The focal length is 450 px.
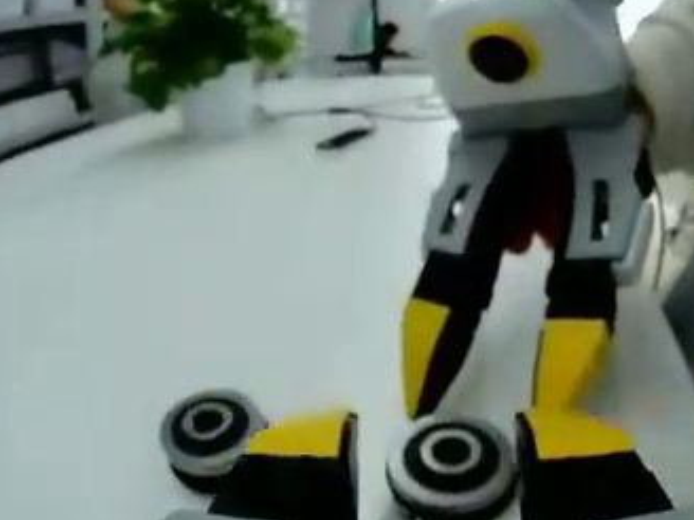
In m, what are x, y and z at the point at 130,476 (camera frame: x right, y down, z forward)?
(-0.091, 0.088, 0.152)

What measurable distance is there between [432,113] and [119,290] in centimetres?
70.7

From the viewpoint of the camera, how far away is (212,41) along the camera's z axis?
643mm

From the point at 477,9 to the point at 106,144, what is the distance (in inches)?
35.47

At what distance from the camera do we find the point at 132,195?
48.6 cm

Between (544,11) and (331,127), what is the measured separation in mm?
654

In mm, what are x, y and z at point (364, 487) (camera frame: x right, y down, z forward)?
(3, 82, 148)

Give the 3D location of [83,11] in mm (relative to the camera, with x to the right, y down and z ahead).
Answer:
(-1445, -1192, 1785)

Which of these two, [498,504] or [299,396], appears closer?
[498,504]

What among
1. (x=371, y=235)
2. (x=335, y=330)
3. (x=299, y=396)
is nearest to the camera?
(x=299, y=396)

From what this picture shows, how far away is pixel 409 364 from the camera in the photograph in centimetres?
16.8

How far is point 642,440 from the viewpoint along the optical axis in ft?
0.458

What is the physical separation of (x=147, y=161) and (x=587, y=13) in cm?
65.7

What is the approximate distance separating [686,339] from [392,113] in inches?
29.10

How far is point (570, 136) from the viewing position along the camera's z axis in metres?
0.159

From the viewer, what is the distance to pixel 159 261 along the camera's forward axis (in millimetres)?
328

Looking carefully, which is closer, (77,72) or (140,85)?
(140,85)

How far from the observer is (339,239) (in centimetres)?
33.8

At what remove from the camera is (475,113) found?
0.570 feet

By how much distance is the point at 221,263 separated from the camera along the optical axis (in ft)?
1.039

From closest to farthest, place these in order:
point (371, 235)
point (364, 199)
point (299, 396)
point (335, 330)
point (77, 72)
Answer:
1. point (299, 396)
2. point (335, 330)
3. point (371, 235)
4. point (364, 199)
5. point (77, 72)

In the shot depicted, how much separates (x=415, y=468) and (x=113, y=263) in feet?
0.957

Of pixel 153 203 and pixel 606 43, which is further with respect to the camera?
pixel 153 203
